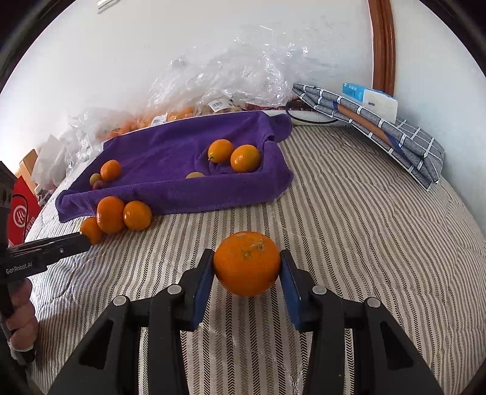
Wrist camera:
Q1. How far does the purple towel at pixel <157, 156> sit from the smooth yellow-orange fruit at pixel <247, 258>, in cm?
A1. 26

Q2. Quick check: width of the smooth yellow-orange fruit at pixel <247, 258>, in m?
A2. 0.04

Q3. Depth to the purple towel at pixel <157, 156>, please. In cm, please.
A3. 29

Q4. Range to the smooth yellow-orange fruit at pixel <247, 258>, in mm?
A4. 102

